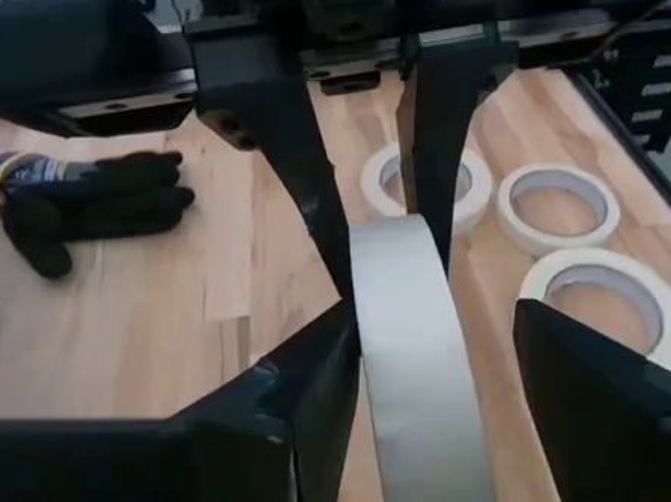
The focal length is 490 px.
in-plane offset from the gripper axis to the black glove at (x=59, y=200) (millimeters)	left 291, down 51
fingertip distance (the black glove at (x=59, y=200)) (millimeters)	408
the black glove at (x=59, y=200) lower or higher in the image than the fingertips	higher
